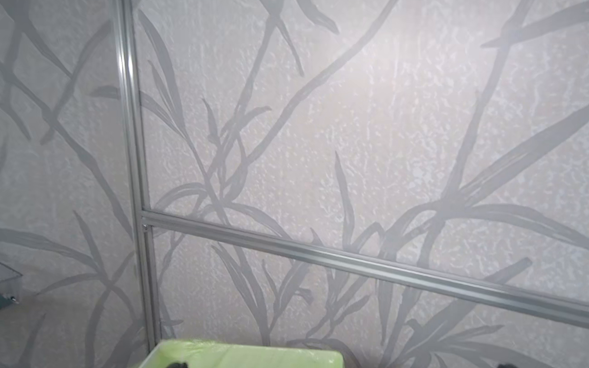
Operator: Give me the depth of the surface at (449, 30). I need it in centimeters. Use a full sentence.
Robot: Along the camera's viewing axis, the surface at (449, 30) is 49.2 cm out.
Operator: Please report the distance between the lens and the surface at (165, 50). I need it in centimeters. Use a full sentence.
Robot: The z-distance from the camera to the surface at (165, 50) is 80.1 cm.
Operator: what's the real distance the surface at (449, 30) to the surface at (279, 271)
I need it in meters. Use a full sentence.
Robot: The actual distance between the surface at (449, 30) and the surface at (279, 271) is close to 0.583 m.
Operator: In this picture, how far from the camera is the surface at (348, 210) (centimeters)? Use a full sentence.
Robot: The range from the camera to the surface at (348, 210) is 63.2 cm.
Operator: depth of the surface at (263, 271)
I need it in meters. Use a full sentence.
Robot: The camera is separated from the surface at (263, 271) by 0.766 m.
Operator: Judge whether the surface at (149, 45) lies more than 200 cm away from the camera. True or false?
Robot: false
